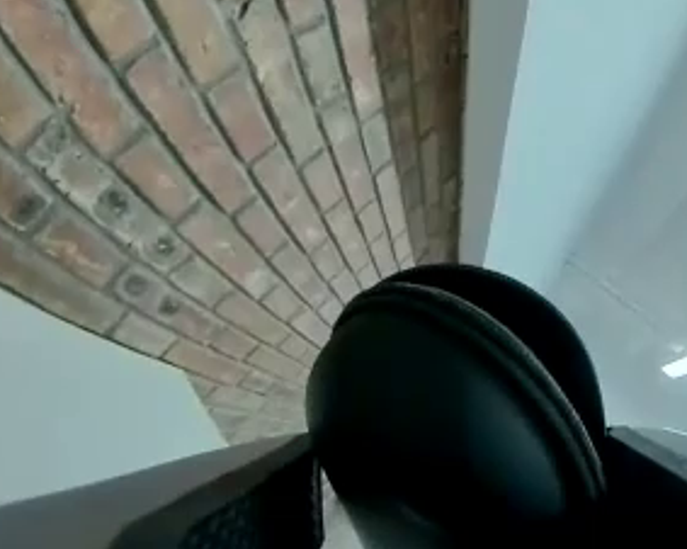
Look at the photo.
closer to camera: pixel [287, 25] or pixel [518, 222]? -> Pixel [287, 25].
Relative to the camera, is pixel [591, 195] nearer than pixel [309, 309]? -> No.
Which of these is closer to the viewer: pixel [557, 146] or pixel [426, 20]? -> Pixel [426, 20].
